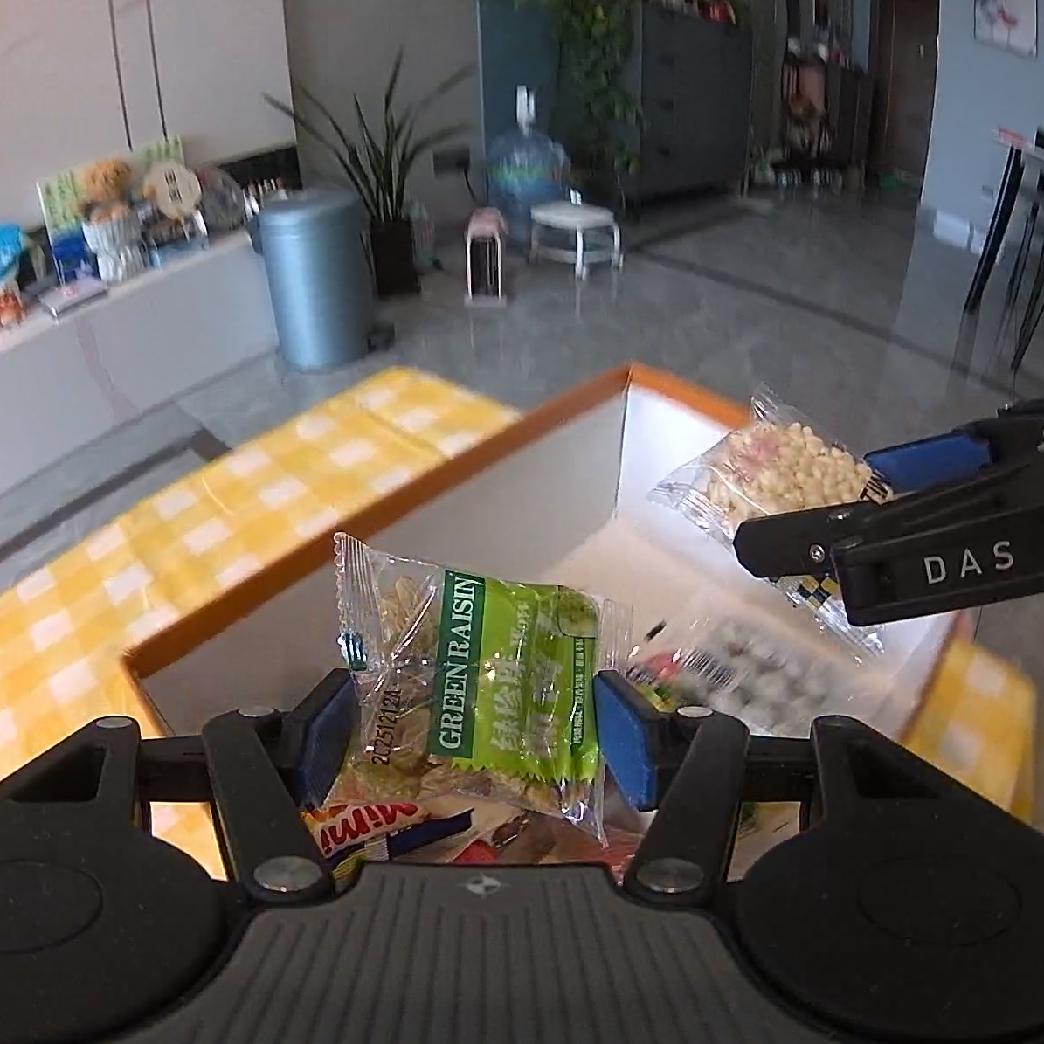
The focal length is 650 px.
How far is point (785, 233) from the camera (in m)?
2.340
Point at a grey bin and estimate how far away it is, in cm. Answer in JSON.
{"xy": [305, 231], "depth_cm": 123.3}
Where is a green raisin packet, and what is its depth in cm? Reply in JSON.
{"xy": [470, 673], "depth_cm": 13.4}
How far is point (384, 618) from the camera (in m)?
0.139
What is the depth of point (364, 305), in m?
1.423
